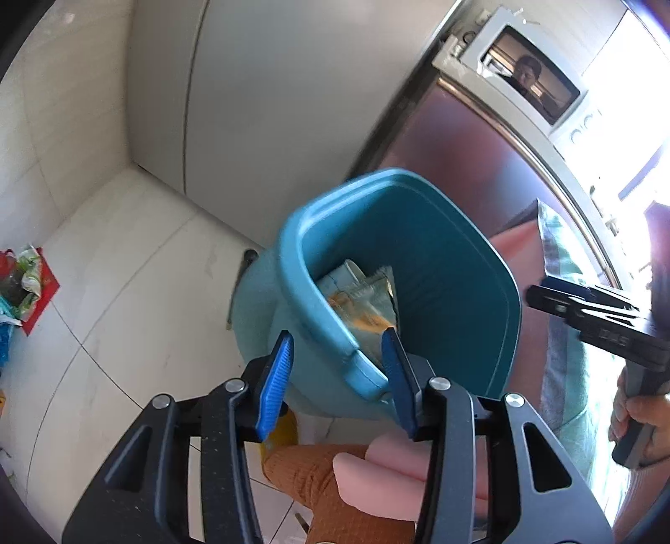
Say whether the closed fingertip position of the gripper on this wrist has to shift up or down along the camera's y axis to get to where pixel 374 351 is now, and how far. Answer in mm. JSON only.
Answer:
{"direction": "down", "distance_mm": 41}

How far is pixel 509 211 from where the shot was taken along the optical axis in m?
0.524

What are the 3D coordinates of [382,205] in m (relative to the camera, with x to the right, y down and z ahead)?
(0.044, -0.064, 0.245)

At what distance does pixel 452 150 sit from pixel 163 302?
35.69 inches

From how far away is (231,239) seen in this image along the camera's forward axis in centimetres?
88.4

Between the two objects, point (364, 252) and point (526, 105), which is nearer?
point (364, 252)

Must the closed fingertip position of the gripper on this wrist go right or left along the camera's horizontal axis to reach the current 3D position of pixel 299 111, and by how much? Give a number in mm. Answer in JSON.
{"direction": "left", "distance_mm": 83}

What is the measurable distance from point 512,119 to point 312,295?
0.559 meters

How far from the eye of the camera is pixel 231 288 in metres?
0.796

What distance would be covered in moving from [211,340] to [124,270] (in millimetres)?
407

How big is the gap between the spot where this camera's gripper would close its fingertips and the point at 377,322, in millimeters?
116

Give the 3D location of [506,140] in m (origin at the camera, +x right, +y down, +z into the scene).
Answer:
(0.363, -0.281, 0.416)

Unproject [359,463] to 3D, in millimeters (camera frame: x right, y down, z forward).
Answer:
(22, 193, 205)

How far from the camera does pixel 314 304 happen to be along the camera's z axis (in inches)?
4.59

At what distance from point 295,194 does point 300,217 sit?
1.758ft

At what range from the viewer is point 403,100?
463 mm

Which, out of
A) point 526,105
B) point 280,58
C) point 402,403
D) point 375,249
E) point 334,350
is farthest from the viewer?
point 526,105

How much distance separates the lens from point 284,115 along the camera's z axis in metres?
0.491

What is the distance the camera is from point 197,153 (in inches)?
25.70

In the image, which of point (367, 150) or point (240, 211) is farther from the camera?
point (240, 211)

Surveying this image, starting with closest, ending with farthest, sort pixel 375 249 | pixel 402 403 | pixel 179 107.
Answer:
pixel 402 403 → pixel 375 249 → pixel 179 107

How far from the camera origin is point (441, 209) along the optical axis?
0.746 ft

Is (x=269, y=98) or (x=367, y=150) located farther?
(x=367, y=150)

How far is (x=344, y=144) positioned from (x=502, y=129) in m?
0.350

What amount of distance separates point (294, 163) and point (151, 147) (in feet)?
2.124

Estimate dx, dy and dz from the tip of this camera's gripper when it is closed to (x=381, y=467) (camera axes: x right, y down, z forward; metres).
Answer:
(0.040, 0.148, 0.055)

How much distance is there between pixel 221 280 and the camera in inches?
31.31
